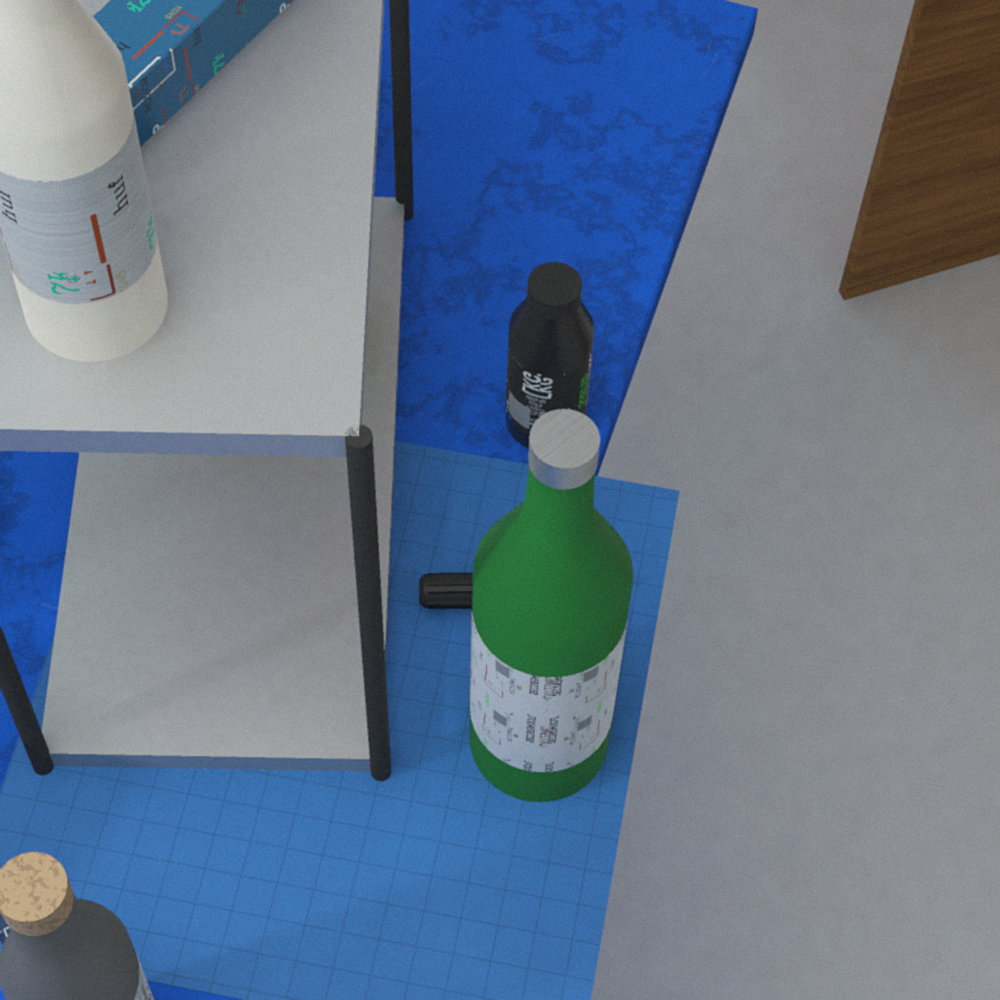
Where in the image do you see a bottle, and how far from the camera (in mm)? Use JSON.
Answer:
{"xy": [548, 623], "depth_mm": 964}

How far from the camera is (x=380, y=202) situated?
132.1 cm

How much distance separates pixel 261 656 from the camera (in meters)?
1.153

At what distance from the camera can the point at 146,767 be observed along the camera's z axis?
1134 millimetres

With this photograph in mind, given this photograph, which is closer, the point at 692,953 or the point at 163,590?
the point at 163,590

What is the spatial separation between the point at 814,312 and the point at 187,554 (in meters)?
1.243

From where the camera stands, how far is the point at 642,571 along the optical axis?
1.205m

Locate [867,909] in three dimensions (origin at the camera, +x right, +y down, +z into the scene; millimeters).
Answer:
(339, 378, 1934)

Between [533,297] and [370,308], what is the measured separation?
0.549 feet

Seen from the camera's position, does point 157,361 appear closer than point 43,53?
No

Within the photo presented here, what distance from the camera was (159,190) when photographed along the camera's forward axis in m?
0.916

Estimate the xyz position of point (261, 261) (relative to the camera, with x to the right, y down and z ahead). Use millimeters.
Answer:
(-102, -102, 897)

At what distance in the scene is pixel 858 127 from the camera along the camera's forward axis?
2.429 m

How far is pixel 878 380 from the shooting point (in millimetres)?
2244

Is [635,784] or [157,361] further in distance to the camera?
[635,784]

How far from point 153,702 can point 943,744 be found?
1.086 m

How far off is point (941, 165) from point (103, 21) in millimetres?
1383

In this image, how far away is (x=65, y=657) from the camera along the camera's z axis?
1.150 m
